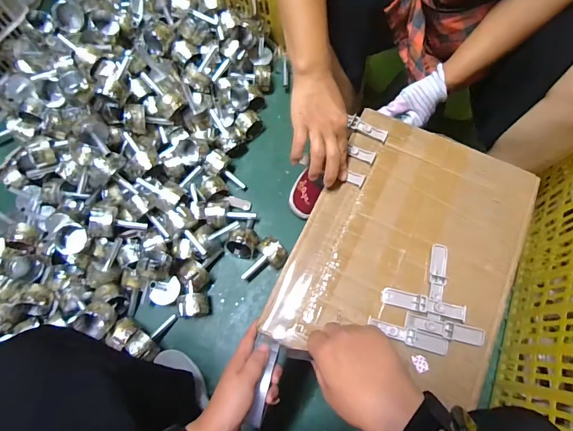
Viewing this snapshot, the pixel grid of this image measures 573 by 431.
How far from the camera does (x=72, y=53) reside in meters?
0.775

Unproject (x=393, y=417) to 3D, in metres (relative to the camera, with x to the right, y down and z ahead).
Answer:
(0.087, 0.163, 0.294)

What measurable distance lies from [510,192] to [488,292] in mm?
153

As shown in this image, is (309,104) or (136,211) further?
(136,211)

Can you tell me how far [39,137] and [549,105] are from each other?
3.053 ft

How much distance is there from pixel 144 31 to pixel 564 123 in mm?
832

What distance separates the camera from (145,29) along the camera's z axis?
813 mm

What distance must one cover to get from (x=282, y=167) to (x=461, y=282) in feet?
1.653

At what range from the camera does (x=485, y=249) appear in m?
0.495

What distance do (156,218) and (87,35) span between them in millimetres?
449

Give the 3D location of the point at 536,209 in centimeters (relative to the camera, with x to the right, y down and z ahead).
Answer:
(53.9, -1.3, 77.9)

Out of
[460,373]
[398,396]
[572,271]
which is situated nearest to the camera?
[398,396]

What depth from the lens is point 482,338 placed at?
45.2 cm

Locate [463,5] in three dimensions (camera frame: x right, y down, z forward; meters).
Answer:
(0.288, -0.342, 0.582)

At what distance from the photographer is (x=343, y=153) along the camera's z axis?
49.7 centimetres

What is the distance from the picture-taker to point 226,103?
0.832 m

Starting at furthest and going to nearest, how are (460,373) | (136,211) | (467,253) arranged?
(136,211) > (467,253) > (460,373)

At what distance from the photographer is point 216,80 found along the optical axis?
2.885ft

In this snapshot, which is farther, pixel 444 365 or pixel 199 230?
pixel 199 230

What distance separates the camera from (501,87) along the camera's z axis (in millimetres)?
618

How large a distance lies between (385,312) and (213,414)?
0.778 ft

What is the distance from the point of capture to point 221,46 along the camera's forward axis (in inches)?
33.24
